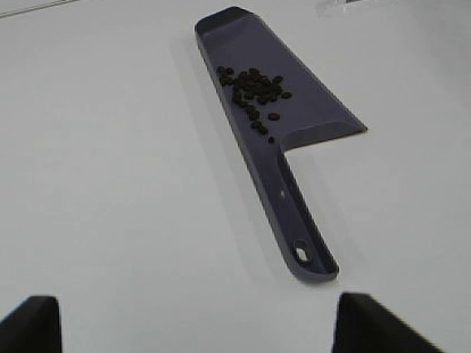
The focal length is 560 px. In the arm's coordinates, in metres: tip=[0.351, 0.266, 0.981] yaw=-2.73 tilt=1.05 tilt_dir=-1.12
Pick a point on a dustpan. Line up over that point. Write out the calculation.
Dustpan: pixel (273, 170)
Spot straight below the gripper: below the picture
Offset right in the picture ≈ 0.057 m
Offset up in the picture ≈ 0.270 m
Picture right, in the arm's axes = (cos(yaw), sin(yaw)) = (cos(-2.73), sin(-2.73)) = (-0.916, -0.400)
Picture up, in the arm's axes = (-sin(yaw), cos(yaw)) = (0.400, -0.916)
Move = offset right * picture right + offset up * picture up = 0.057 * (-0.916, -0.400) + 0.270 * (0.400, -0.916) = (0.056, -0.270) m
New position = tip + move = (0.351, 0.266) + (0.056, -0.270) = (0.407, -0.004) m
Length of the move = sqrt(0.056^2 + (-0.270)^2) = 0.276 m
Lined up before the move (within 0.02 m)? 0.276 >= 0.02, so no
